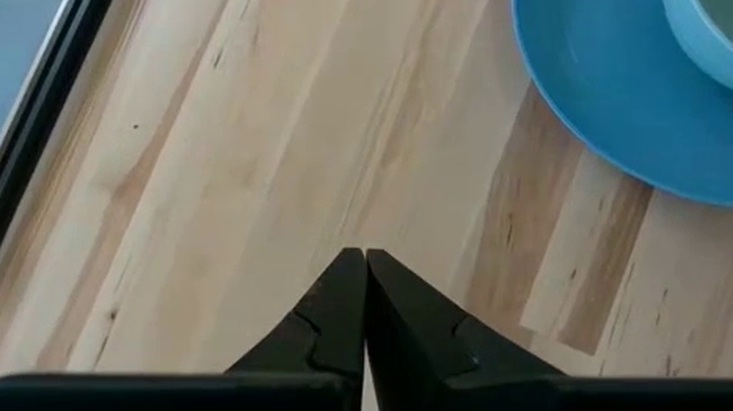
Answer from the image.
Guess how far the surface at (x=66, y=98) is from the lens.
A) 18.4 centimetres
B) 4.4 centimetres
C) 9.0 centimetres
D) 37.3 centimetres
D)
Check whether the distance from the camera to the surface at (x=342, y=203) exceeds 26 centimetres.
A) Yes
B) No
A)
From the camera's point of view, is the surface at (x=19, y=102) or the surface at (x=644, y=118) farther away?
A) the surface at (x=19, y=102)
B) the surface at (x=644, y=118)
A)
What's the z-distance of the surface at (x=427, y=83) from the camera?
A) 23.0 centimetres
B) 33.8 centimetres
B)
